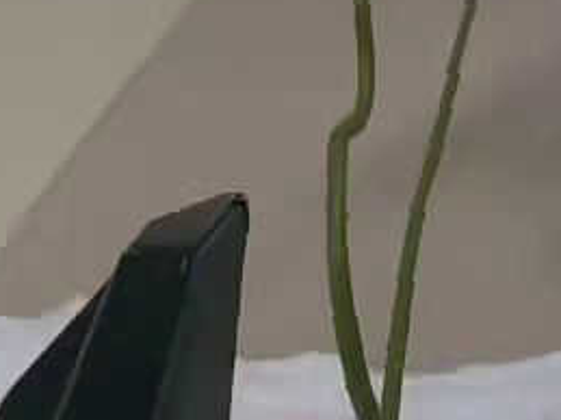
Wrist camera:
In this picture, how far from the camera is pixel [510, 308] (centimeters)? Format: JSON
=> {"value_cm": 36.9}
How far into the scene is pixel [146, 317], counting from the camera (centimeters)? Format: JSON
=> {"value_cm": 7.3}
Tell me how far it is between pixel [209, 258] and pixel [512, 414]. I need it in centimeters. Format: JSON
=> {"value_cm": 26.5}
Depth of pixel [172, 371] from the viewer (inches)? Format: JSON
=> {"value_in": 2.7}
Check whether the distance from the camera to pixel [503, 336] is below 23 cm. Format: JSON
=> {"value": false}
